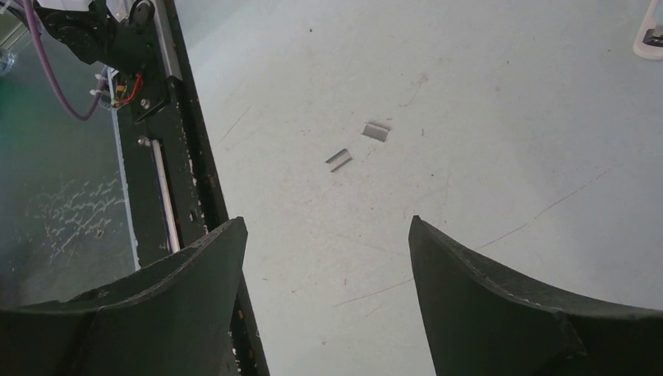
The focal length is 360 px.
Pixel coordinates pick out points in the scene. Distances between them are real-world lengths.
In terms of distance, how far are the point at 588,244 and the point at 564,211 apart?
1.19 inches

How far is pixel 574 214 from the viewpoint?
28.1cm

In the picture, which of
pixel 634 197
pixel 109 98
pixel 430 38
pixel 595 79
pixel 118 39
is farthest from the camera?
pixel 109 98

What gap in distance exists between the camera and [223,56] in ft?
1.57

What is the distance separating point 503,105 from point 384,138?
0.366 ft

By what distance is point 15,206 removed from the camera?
62.2cm

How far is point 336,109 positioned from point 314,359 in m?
0.26

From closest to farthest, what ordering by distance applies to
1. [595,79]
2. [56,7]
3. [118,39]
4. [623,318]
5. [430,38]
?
[623,318]
[595,79]
[430,38]
[56,7]
[118,39]

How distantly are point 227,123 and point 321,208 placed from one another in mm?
178

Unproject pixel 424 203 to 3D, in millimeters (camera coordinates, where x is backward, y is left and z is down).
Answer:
(-332, -87, 15)

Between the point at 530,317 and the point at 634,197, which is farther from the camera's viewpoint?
the point at 634,197

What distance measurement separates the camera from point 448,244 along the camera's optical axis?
11.1 centimetres

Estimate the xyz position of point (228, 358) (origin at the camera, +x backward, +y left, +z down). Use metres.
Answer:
(-0.384, 0.112, 0.186)

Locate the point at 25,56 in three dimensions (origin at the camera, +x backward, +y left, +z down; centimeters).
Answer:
(-70.9, 62.1, -26.7)

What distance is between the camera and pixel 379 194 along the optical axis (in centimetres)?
35.1

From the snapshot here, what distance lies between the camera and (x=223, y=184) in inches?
17.23

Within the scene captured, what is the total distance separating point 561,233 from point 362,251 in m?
0.17

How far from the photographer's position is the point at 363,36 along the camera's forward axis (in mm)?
392

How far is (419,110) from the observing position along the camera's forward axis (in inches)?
13.78

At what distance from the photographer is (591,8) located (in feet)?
0.99

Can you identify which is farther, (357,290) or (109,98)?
(109,98)

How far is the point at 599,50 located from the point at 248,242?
0.38 metres

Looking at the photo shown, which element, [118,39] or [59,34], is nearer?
[59,34]
